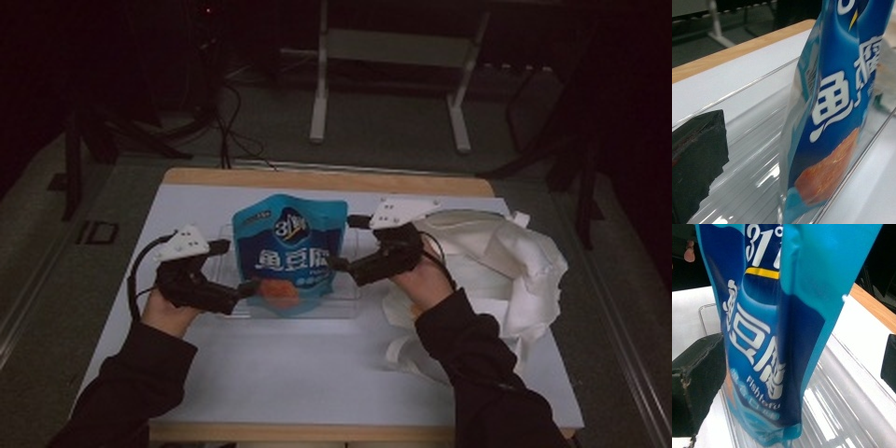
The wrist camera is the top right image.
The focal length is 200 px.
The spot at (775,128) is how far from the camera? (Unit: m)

I'd estimate 0.306 m.

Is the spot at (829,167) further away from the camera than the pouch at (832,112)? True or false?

true

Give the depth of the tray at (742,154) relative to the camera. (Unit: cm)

Looks like 27.2 cm.

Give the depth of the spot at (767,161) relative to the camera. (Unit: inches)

Around 10.4 in.

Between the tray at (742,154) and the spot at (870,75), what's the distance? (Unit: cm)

My estimate is 18.6 cm.

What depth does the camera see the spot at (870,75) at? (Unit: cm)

About 16.7 cm from the camera.

